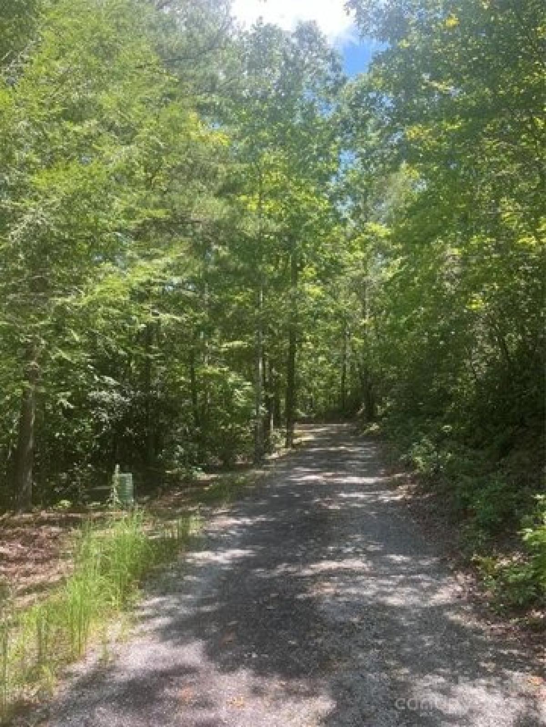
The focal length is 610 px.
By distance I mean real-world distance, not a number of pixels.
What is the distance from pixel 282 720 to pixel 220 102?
514 inches

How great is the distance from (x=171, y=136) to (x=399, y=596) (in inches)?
311

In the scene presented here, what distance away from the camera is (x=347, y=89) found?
9961 mm

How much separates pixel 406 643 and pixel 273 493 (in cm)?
706

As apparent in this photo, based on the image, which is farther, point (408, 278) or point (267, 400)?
point (267, 400)

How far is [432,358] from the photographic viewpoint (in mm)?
16422

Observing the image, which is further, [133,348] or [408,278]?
[408,278]

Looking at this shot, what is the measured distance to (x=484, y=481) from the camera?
9031mm

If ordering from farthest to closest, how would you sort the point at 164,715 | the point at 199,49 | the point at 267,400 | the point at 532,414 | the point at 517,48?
the point at 267,400, the point at 199,49, the point at 532,414, the point at 517,48, the point at 164,715

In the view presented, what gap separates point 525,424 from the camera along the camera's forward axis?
1034cm

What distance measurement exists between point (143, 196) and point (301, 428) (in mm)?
24115

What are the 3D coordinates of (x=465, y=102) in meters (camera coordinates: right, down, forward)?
(2.36, -3.20, 7.45)

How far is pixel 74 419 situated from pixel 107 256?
20.2 feet

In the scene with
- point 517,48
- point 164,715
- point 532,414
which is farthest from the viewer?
point 532,414

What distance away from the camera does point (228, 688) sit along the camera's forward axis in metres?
4.25

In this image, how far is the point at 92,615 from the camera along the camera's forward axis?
518cm

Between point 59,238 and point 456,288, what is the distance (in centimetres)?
901

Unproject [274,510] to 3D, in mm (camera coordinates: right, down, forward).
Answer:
(27, 2492, 10266)

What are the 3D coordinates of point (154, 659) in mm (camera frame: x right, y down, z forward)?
(-927, 2309, 4738)

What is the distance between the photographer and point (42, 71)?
6.46 meters

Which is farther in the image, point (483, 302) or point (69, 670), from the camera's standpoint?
point (483, 302)

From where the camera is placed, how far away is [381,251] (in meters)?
27.4

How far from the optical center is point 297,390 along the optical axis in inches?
1451
